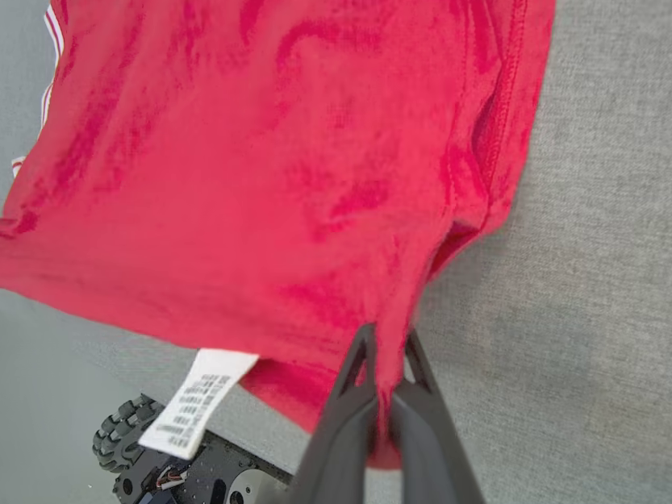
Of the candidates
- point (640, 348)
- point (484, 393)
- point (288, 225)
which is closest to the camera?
point (640, 348)

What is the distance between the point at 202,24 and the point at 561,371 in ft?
0.843

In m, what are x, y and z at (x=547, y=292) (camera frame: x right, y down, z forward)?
(0.079, 0.015, 0.141)

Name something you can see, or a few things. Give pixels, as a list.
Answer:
- care tag (194, 414)

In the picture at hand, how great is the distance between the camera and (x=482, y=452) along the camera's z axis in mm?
147

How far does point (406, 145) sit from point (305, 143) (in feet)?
0.172

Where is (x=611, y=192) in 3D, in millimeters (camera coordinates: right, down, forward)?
(100, -22, 138)

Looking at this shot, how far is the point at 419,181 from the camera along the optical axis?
0.169m

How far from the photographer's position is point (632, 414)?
12.1cm

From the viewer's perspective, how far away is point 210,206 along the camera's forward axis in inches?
8.95

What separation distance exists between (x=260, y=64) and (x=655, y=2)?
0.177 metres

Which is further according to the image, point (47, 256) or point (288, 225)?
point (47, 256)

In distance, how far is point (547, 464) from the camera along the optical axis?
13.3 cm

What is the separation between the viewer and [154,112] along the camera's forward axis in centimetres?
25.8

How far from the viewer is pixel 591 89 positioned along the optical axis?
0.148m

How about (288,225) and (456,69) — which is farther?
(288,225)

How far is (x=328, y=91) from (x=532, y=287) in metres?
0.131

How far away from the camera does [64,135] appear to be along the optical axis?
0.958 ft
